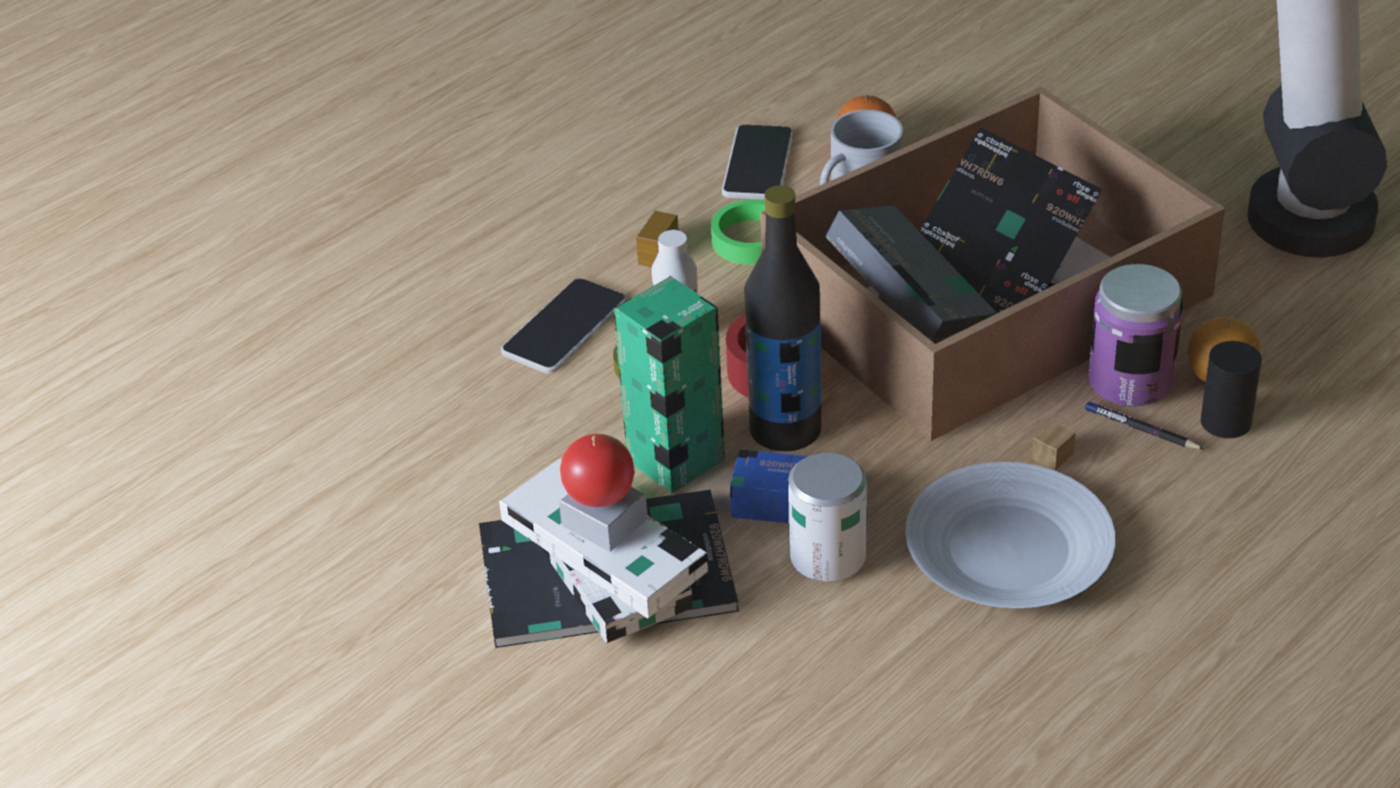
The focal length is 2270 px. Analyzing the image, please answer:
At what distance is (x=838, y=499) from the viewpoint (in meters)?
2.135

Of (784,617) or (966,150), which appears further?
(966,150)

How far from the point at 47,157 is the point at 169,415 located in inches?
21.71

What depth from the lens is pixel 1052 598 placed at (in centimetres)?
214.8

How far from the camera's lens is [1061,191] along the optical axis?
2.489 meters

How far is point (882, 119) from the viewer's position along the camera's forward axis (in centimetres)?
266.7

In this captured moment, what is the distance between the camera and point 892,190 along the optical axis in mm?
2559

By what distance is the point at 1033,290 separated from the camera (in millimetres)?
2434

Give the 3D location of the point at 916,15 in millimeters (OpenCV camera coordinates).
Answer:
(285, -498, 2981)

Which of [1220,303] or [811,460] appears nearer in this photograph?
[811,460]

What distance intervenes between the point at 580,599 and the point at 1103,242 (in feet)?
2.637

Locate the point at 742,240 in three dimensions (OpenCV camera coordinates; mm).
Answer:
(49, -178, 2628)

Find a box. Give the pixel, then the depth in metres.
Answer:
[619,571], 2.135 metres

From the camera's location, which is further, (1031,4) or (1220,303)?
(1031,4)

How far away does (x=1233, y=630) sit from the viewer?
7.007 ft

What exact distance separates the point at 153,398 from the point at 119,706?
445 millimetres

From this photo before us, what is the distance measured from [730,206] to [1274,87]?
0.721m

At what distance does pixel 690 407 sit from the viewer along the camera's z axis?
2260 millimetres
